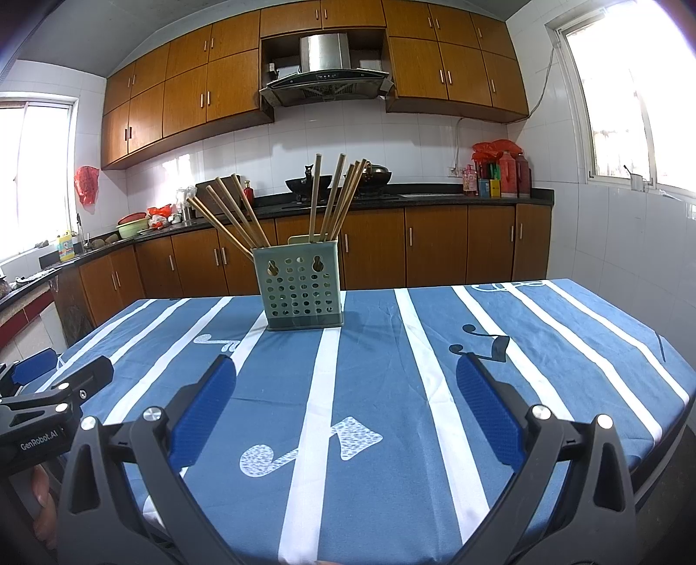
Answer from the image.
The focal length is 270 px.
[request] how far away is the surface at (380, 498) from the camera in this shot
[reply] around 0.16 meters
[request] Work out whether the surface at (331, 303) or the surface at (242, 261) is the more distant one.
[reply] the surface at (242, 261)
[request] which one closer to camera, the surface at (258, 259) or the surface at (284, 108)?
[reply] the surface at (258, 259)
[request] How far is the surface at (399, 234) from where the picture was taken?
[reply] around 1.54 meters
